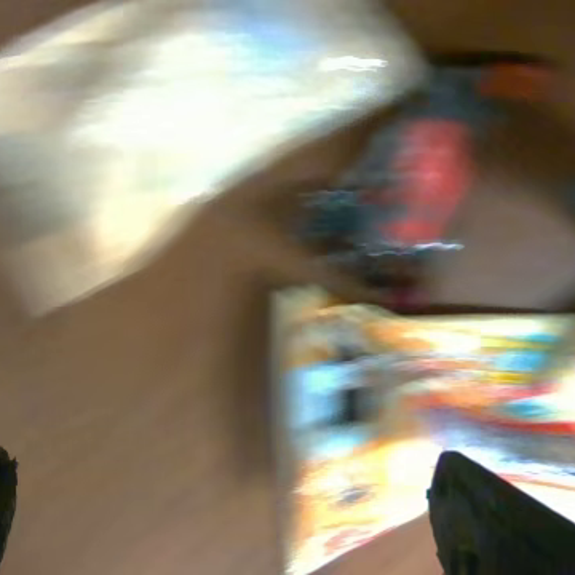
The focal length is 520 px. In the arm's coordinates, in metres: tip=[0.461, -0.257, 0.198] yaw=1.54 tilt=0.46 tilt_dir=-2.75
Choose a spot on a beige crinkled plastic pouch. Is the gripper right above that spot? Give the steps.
Beige crinkled plastic pouch: pixel (141, 103)
Where the gripper would land: (294, 343)
Offset right in the image ≈ -0.081 m
Offset up in the image ≈ 0.131 m
Image right, in the arm's axes = (cos(yaw), sin(yaw)) = (cos(1.54), sin(1.54)) = (0.031, 1.000)
Image up, in the arm's axes = (-sin(yaw), cos(yaw)) = (-1.000, 0.031)
Move = offset right · image right + offset up · image up = -0.081 · (0.031, 1.000) + 0.131 · (-1.000, 0.031) = (-0.134, -0.077) m
Target = tip + move = (0.461, -0.257) + (-0.134, -0.077) = (0.327, -0.334) m
Length of the move = √((-0.134)² + (-0.077)²) = 0.155 m
Lined up (within 0.02 m)? 0.155 ≥ 0.02, so no
